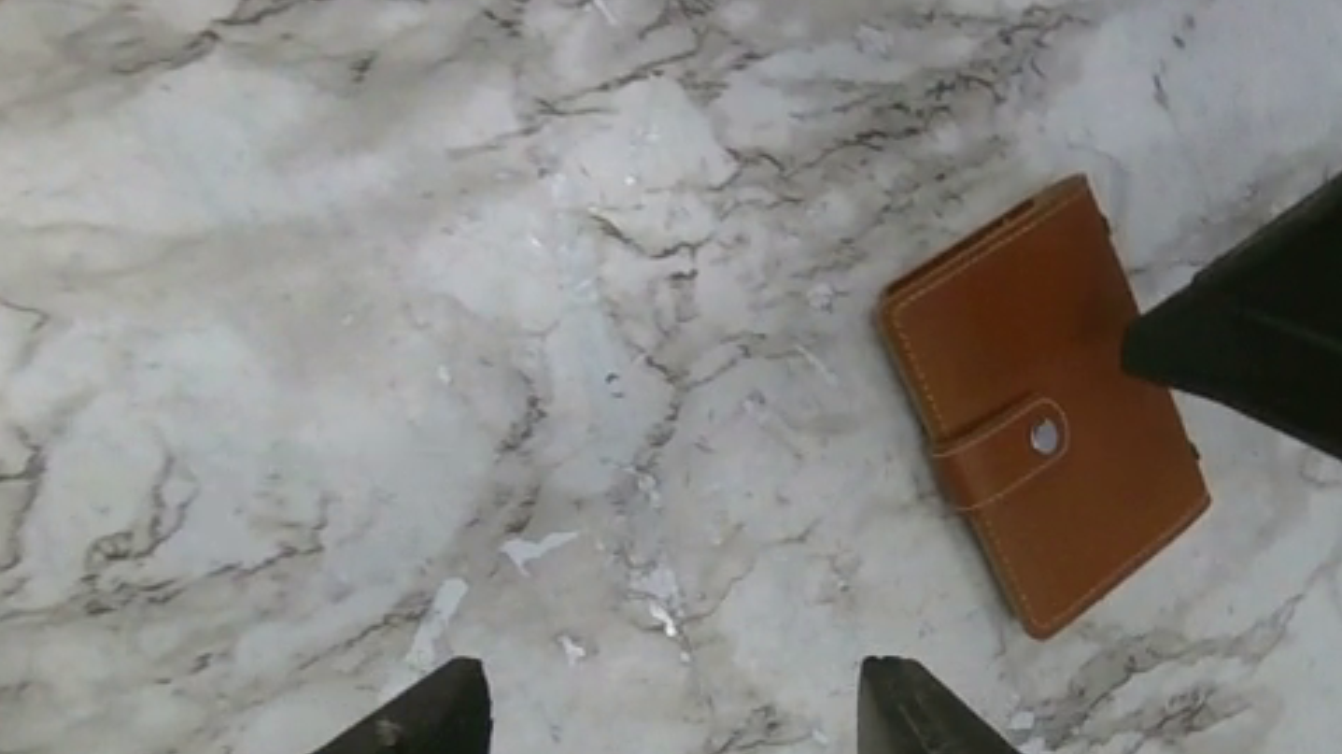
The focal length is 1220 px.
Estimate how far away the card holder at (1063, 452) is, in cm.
34.1
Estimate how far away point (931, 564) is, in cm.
33.2
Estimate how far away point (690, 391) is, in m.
0.297
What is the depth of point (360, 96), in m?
0.259
